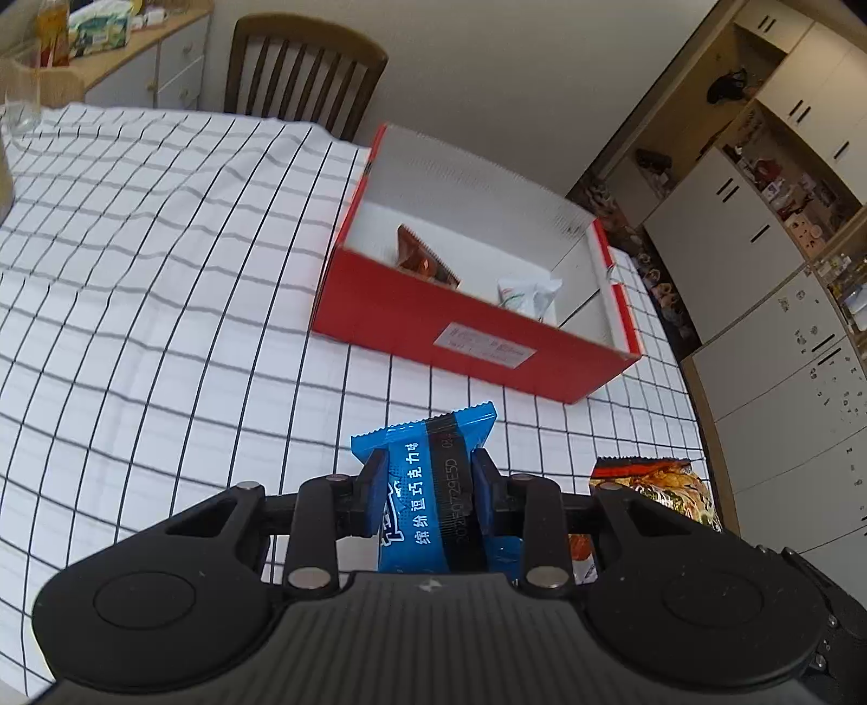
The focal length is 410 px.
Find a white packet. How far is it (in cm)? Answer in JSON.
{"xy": [528, 297], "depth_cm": 40.5}
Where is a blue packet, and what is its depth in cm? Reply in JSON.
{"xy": [428, 532], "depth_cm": 13.6}
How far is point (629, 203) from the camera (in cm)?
245.3
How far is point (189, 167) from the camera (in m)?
0.367
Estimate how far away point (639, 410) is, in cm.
45.6
